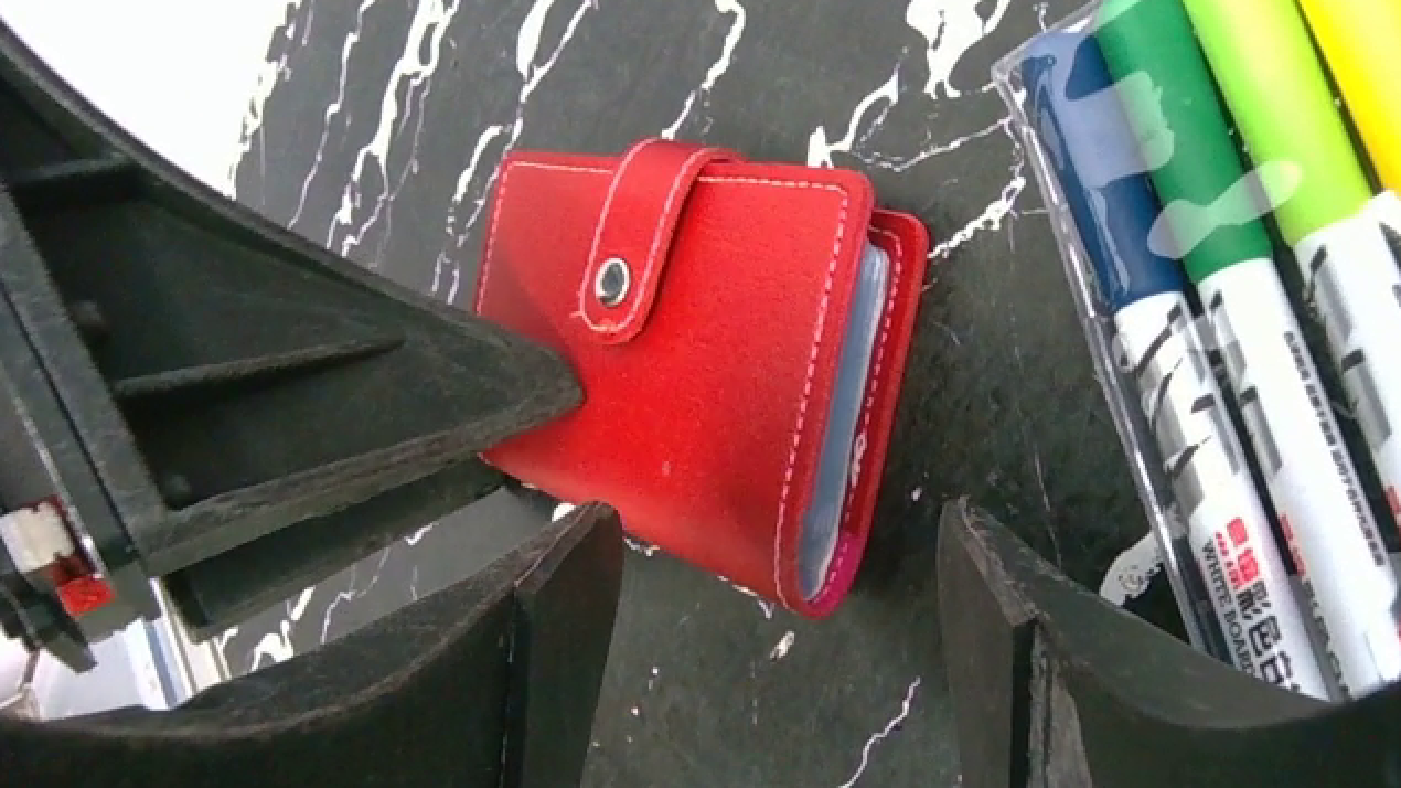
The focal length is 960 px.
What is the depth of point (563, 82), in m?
0.24
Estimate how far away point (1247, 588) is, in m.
0.12
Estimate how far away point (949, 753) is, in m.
0.17
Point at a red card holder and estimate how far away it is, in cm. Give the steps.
Pixel: (674, 254)
Edges: (644, 537), (726, 152)
Apparent span = sqrt((726 - 644)^2 + (537 - 152)^2) = 394 px
Real span ≈ 7.4 cm
Distance from the camera = focal length * real span / apparent span = 960 * 7.4 / 394 = 18.0 cm
